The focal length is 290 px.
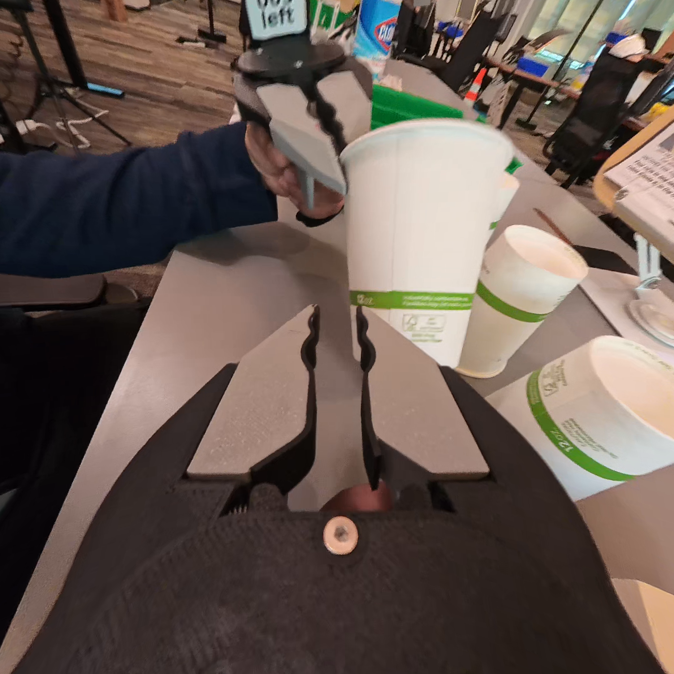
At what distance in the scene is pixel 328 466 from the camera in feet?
0.631

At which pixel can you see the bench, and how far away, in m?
(225, 296), 0.263 m

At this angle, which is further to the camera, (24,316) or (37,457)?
(24,316)

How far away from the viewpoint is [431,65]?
11.388 feet

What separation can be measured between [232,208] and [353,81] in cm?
16.8

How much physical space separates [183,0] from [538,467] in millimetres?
7827

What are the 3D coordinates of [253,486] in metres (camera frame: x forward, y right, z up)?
(0.063, -0.018, -0.032)

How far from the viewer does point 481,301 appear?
0.228m

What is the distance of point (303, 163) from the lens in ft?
0.524

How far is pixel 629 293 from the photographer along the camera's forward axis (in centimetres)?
42.8

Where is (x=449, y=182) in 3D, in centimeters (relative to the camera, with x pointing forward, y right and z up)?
(12.4, 4.8, 6.7)

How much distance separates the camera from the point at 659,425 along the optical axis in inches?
5.08

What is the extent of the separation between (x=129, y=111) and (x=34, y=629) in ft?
10.047

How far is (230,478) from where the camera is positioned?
63 millimetres

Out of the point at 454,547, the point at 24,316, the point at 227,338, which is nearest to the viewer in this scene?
the point at 454,547

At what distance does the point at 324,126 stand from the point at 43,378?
0.376m

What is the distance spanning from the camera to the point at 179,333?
23.0 centimetres

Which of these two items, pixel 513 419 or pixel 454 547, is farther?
pixel 513 419
